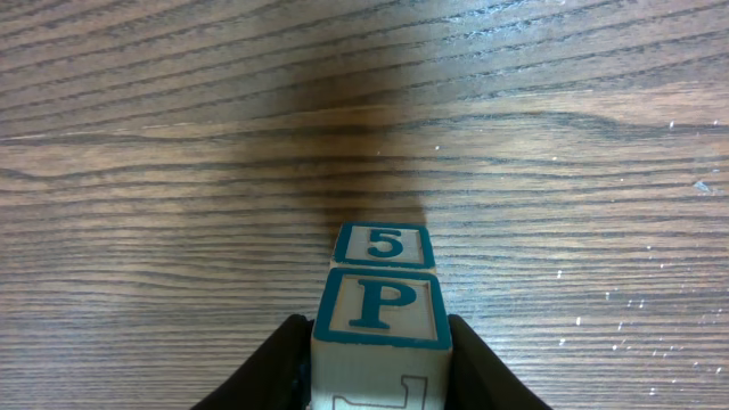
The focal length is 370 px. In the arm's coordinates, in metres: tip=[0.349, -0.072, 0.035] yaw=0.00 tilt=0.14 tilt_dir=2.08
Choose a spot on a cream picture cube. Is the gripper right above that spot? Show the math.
Cream picture cube: at (381, 336)
Where the gripper would land: (361, 336)
Error right in the picture ≈ 0.005 m
Error up in the picture ≈ 0.013 m
Picture right, in the arm's axes = (cos(yaw), sin(yaw)) = (cos(0.00), sin(0.00)) = (1.000, 0.000)
Picture up, in the arm's axes = (-sin(yaw), cos(yaw)) = (0.000, 1.000)
Move = error right × picture right + error up × picture up = 0.005 × (1.000, 0.000) + 0.013 × (0.000, 1.000) = (0.005, 0.013) m
Goal = tip + move = (0.349, -0.072) + (0.005, 0.013) = (0.354, -0.059) m
Distance to move = √(0.005² + 0.013²) = 0.014 m
Lined up (within 0.02 m)? 0.014 < 0.02, so yes
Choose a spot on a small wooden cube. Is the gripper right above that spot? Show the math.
Small wooden cube: at (378, 245)
Where the gripper would land: (361, 336)
Error right in the picture ≈ 0.003 m
Error up in the picture ≈ 0.014 m
Picture right, in the arm's axes = (cos(yaw), sin(yaw)) = (cos(0.00), sin(0.00)) = (1.000, 0.000)
Picture up, in the arm's axes = (-sin(yaw), cos(yaw)) = (0.000, 1.000)
Move = error right × picture right + error up × picture up = 0.003 × (1.000, 0.000) + 0.014 × (0.000, 1.000) = (0.003, 0.014) m
Goal = tip + move = (0.349, -0.072) + (0.003, 0.014) = (0.352, -0.058) m
Distance to move = √(0.003² + 0.014²) = 0.014 m
Lined up (within 0.02 m)? 0.014 < 0.02, so yes
